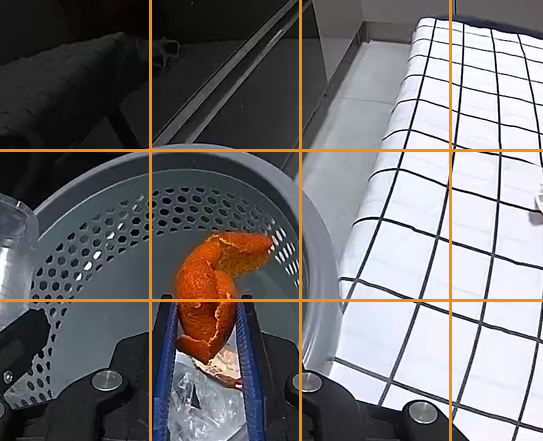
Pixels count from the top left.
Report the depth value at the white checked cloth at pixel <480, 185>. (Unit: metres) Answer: About 0.243 m.
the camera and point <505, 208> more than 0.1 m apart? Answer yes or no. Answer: Yes
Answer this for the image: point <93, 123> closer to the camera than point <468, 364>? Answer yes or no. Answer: No
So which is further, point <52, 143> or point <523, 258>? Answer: Point <52, 143> is more distant.
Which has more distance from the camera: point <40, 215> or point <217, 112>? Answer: Farther: point <217, 112>
